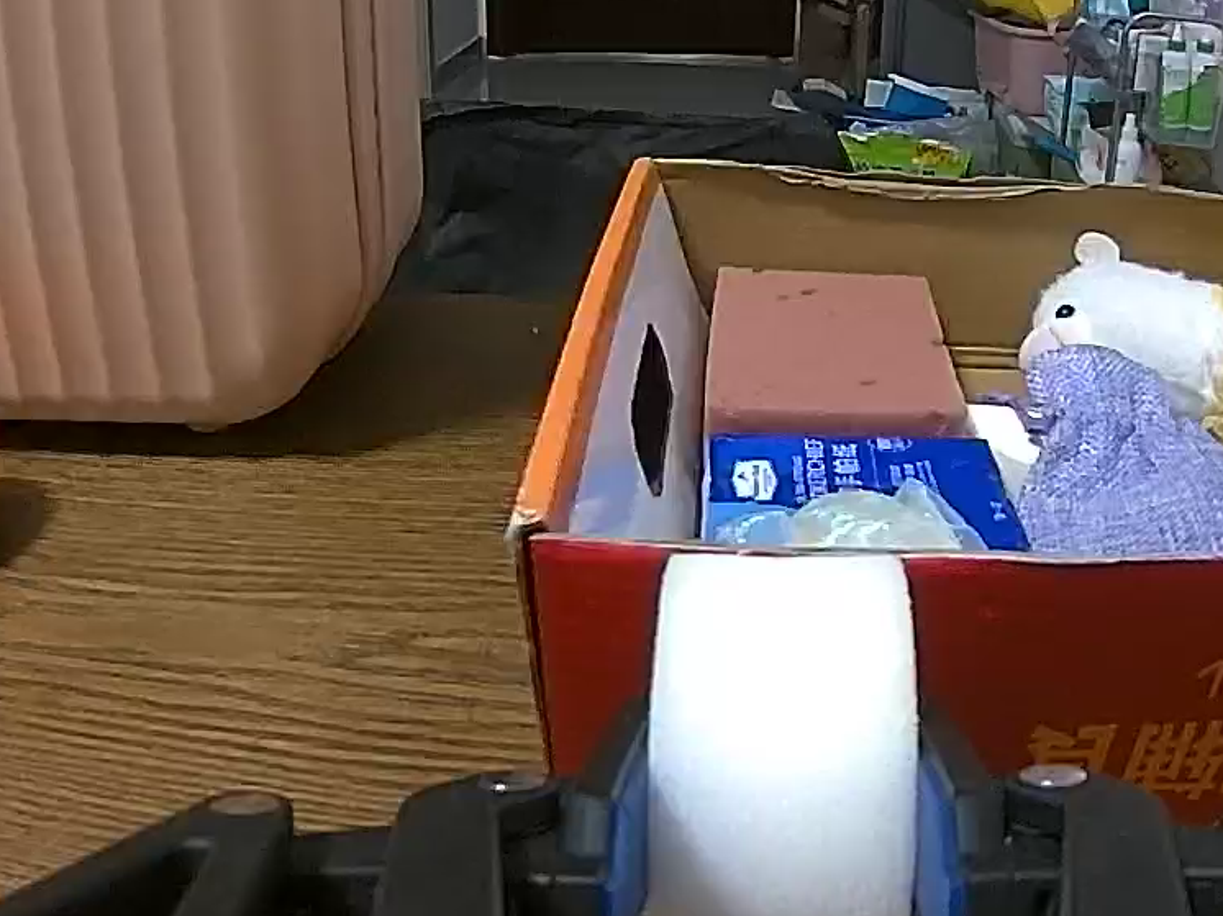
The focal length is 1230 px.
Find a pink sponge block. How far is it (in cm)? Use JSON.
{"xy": [805, 348], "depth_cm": 35.4}
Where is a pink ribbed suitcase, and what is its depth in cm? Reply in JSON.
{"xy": [4, 23], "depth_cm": 27.9}
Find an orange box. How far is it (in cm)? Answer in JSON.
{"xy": [1215, 680], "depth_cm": 20.8}
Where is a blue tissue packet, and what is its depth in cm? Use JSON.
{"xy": [759, 474], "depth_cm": 30.1}
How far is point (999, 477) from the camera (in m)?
0.306
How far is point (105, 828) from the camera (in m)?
0.216
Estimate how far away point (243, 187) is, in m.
0.309
